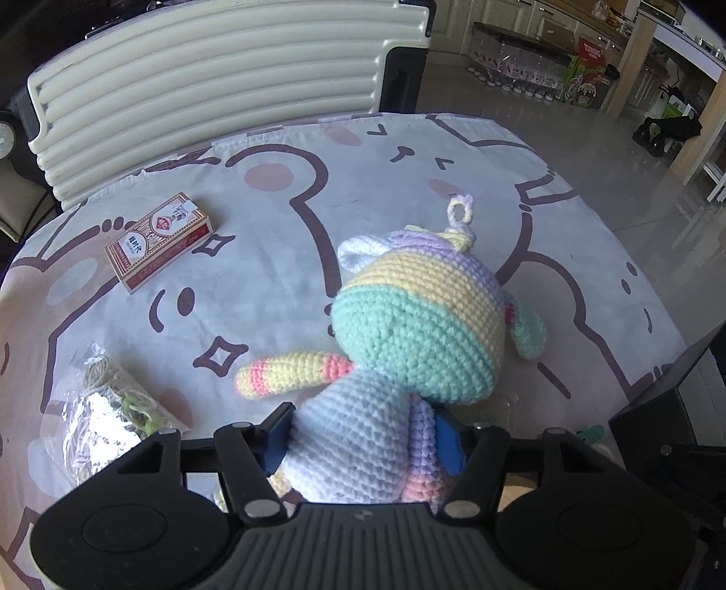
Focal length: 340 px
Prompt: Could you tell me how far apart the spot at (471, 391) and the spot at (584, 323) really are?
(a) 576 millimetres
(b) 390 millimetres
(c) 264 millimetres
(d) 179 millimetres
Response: d

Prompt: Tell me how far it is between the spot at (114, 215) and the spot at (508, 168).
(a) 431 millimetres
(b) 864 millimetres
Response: a

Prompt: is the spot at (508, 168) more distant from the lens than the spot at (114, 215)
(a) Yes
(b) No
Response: a

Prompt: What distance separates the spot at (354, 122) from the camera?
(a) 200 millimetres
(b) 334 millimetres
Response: b

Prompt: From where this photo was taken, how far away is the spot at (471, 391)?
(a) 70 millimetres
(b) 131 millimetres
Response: b

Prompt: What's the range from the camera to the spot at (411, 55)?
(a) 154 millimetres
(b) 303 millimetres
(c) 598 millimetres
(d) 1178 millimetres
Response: b

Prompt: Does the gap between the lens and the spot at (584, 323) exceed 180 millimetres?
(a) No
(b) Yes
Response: b

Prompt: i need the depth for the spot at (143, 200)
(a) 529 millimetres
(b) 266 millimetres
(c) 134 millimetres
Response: b

